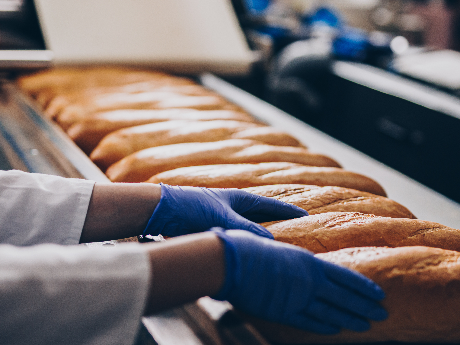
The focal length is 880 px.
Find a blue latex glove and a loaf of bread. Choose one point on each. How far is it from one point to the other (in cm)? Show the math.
Blue latex glove: at (295, 286), depth ≈ 92.3 cm
Loaf of bread: at (436, 298), depth ≈ 99.1 cm
Gap across the image ≈ 16.4 cm
Depth gap = 99.1 − 92.3 = 6.8 cm
Straight-line distance = √(gap across the image² + depth gap²) = √(16.4² + 6.8²) = 17.8 cm
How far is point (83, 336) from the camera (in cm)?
85.3
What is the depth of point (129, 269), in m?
0.853
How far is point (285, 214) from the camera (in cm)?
113.8
